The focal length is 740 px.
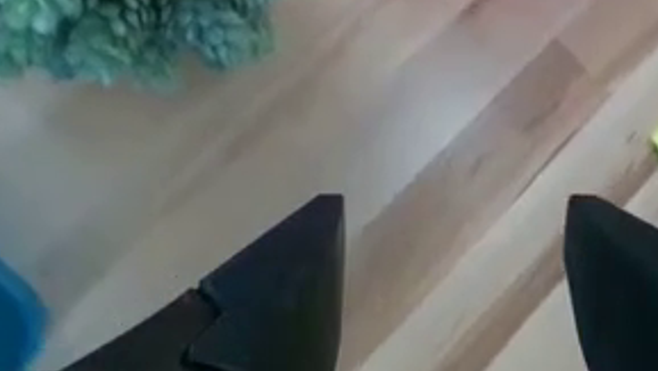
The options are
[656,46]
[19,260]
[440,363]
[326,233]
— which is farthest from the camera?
[656,46]

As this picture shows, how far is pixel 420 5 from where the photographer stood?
36.1 cm

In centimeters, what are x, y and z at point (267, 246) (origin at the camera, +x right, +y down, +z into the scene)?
(-0.7, 0.7, 8.9)

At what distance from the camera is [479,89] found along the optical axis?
1.188ft

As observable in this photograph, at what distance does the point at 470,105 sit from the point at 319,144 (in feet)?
0.26

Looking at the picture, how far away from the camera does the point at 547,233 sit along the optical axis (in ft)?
1.19

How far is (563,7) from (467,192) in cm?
11.2

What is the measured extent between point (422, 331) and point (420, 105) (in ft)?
0.35

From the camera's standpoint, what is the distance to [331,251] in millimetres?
90

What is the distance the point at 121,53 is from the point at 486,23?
19.7cm

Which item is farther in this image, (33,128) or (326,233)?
(33,128)

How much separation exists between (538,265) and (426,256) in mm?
57

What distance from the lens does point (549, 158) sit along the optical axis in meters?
0.36

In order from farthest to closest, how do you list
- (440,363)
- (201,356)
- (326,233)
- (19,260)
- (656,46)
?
(656,46) → (440,363) → (19,260) → (326,233) → (201,356)

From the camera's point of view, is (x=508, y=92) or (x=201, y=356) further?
(x=508, y=92)

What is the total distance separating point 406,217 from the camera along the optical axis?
35.2 centimetres

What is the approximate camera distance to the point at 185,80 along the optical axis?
34.2 cm

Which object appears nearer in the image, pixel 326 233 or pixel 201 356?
pixel 201 356

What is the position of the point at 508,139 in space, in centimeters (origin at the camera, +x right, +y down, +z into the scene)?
(9.0, -2.3, 36.2)

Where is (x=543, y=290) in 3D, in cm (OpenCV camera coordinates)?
(10.5, 5.1, 35.9)

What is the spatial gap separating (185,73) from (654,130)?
24.0cm

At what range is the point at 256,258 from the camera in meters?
0.09

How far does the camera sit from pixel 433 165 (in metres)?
0.36
